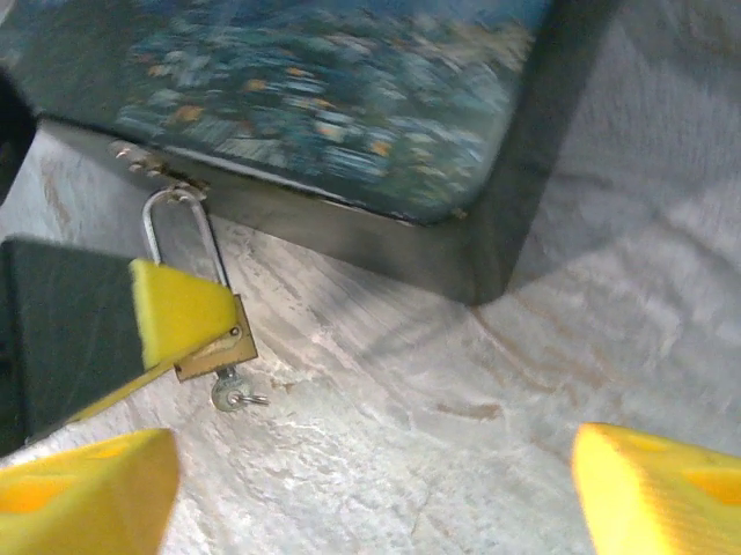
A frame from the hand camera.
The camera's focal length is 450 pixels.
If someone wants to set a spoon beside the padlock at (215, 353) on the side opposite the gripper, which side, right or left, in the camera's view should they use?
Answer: left
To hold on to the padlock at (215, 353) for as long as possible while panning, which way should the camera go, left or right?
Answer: left
